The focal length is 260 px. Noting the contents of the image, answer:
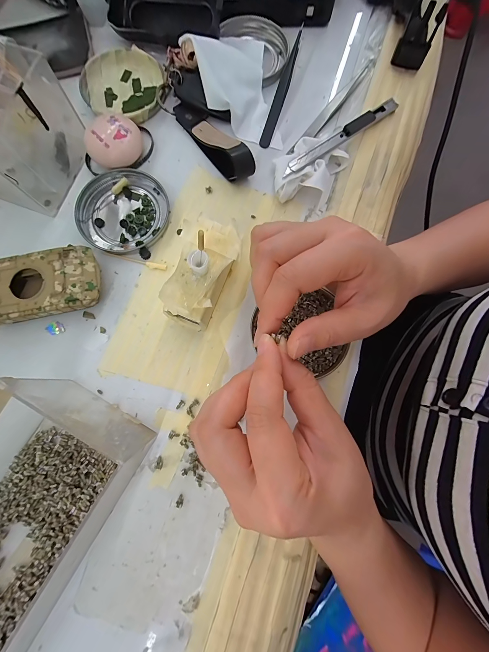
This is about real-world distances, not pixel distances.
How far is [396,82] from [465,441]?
0.332 meters

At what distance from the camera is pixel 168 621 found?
7.39 inches

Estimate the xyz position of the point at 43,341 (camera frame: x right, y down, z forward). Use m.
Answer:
(-0.167, 0.013, 0.220)

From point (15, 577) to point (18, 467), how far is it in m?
0.072

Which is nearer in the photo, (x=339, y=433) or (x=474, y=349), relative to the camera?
(x=339, y=433)

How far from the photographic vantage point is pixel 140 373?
0.217 metres

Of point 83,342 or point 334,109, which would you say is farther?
point 334,109

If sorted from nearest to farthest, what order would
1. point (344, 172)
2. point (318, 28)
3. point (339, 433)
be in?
point (339, 433) → point (344, 172) → point (318, 28)

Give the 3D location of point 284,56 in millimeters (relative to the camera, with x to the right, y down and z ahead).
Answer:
(42, -278, 273)

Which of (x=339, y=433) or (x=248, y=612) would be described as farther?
(x=248, y=612)

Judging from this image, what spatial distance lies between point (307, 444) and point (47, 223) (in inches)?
11.05

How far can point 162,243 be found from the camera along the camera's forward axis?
0.776 feet

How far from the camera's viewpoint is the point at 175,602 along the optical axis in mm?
189

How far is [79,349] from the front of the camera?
0.720ft

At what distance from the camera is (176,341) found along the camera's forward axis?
22.2 cm

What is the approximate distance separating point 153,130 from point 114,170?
0.058 metres

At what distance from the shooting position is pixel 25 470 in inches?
7.63

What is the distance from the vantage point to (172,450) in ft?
0.676

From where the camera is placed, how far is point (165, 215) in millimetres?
240

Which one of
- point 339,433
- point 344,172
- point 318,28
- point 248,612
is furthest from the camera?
point 318,28

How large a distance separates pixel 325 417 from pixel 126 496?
0.546ft

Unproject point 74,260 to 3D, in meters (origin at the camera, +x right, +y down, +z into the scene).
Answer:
(-0.134, -0.051, 0.209)

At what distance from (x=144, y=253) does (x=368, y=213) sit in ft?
0.675
